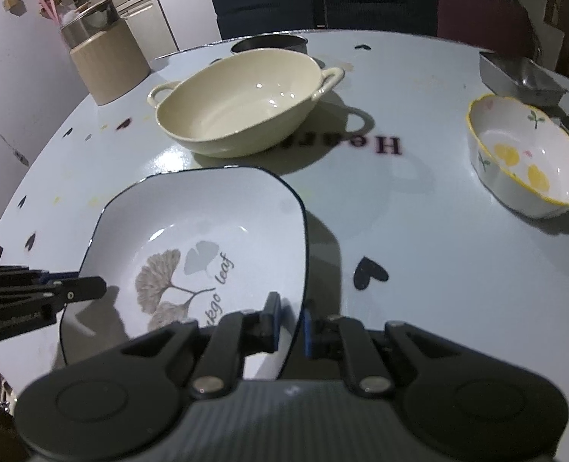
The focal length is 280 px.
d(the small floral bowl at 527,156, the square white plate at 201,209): 34.1 centimetres
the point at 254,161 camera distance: 28.4 centimetres
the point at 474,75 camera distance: 33.2 centimetres
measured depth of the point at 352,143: 28.2 centimetres
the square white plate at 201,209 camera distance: 20.6 centimetres
